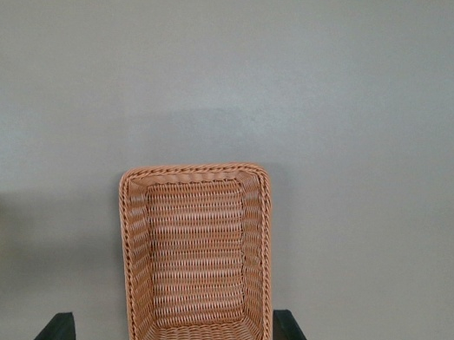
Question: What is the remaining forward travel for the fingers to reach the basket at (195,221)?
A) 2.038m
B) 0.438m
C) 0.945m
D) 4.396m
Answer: B

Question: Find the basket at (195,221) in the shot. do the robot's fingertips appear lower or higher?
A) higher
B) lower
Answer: B

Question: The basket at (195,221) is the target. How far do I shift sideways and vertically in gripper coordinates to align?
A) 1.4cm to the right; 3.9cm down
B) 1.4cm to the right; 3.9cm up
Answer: A

